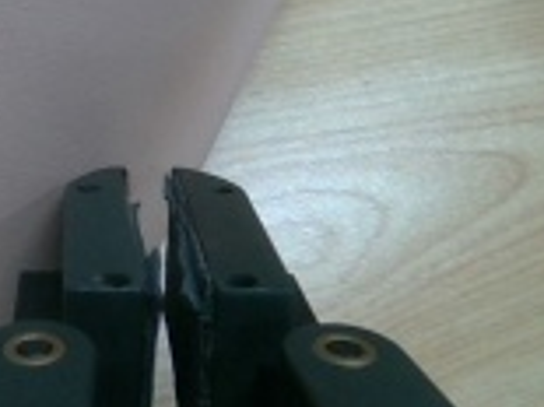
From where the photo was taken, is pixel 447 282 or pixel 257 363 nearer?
pixel 257 363

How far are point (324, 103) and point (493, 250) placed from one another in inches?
1.79

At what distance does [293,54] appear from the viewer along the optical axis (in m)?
0.17

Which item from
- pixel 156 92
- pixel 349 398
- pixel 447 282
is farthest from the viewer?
pixel 447 282

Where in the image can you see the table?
(493, 177)

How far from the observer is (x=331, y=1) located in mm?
183

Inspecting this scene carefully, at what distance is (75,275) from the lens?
0.08 metres

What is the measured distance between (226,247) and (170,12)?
48 millimetres

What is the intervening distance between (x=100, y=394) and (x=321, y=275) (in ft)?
0.26

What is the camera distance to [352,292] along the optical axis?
0.15 meters

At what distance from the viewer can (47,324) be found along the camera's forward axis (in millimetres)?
76

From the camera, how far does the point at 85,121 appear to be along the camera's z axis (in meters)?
0.11

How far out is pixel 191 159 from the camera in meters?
0.14

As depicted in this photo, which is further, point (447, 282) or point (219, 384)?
point (447, 282)

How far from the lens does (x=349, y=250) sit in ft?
0.51

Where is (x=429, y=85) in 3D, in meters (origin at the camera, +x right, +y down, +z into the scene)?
(0.033, -0.026, 0.182)

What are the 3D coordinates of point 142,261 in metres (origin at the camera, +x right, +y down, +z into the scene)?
(-0.015, 0.007, 0.086)

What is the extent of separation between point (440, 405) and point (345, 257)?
8.4 centimetres
